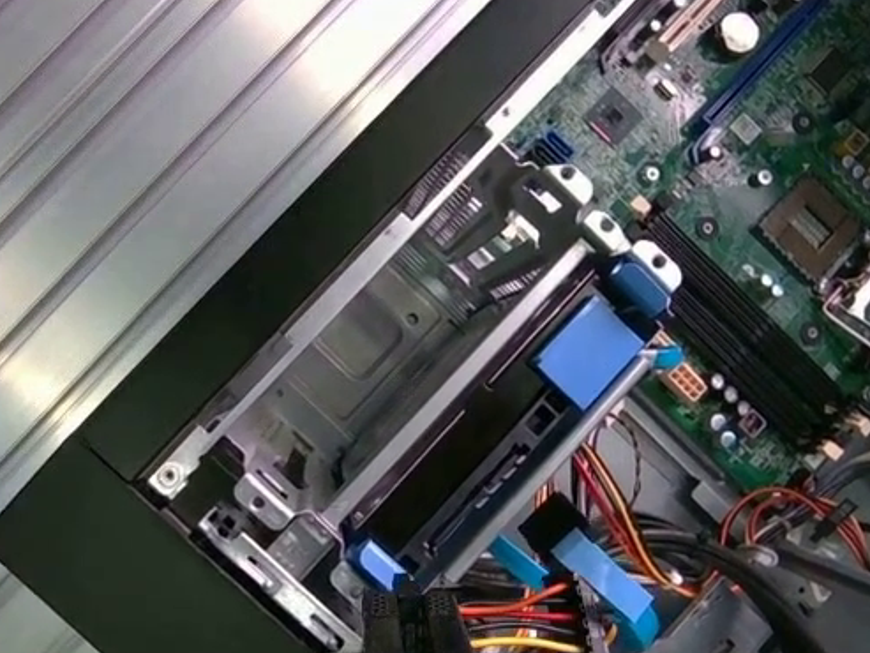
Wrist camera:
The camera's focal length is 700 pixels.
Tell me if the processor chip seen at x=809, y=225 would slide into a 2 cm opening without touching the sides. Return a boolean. False
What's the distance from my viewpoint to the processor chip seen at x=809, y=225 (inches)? 13.9 in.
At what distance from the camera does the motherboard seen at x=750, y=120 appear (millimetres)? 352 mm.
